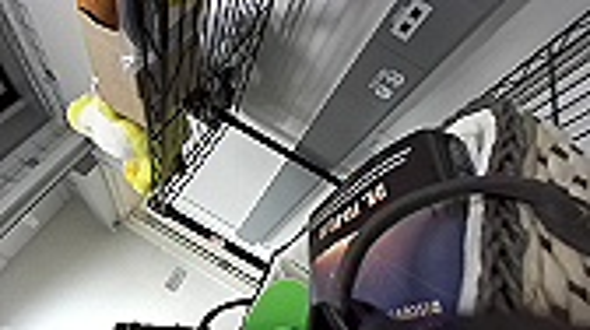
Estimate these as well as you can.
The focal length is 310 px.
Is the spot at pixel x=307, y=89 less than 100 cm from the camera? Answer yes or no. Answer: Yes.
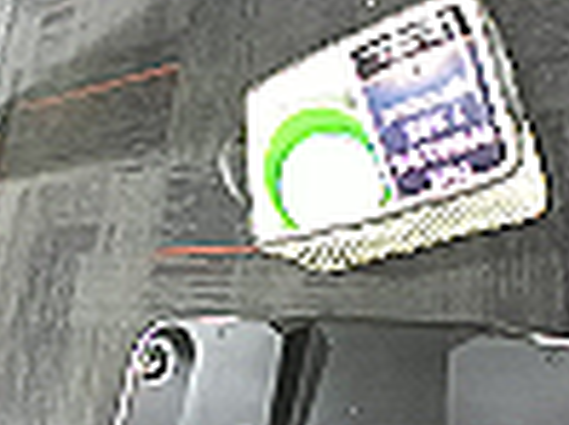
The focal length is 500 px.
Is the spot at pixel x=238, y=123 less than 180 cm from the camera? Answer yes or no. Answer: Yes.
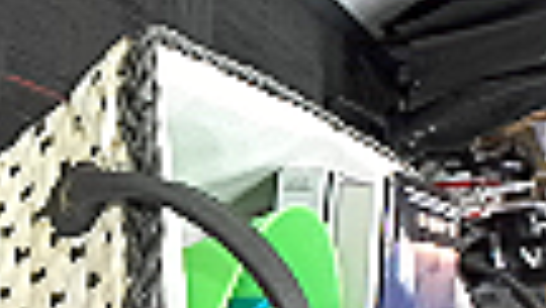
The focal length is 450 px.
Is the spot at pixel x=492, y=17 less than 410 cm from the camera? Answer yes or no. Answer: Yes.
